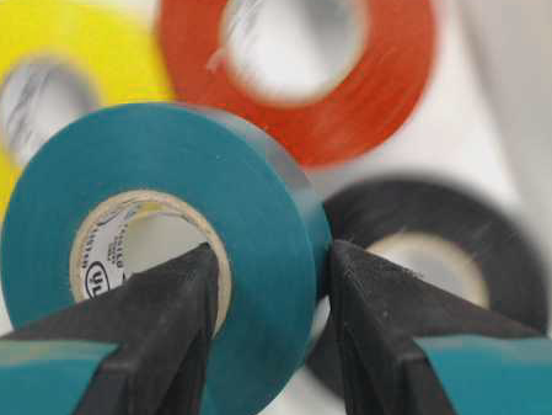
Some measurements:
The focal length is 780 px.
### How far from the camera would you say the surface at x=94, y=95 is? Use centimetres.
23.7 centimetres.

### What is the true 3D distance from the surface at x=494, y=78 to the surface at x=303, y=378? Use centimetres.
10.1 centimetres.

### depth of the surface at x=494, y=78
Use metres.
0.209 metres.

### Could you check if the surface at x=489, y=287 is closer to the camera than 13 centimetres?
Nope.

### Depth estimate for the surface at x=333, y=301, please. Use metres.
0.155 metres.

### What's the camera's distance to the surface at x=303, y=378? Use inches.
9.2 inches.

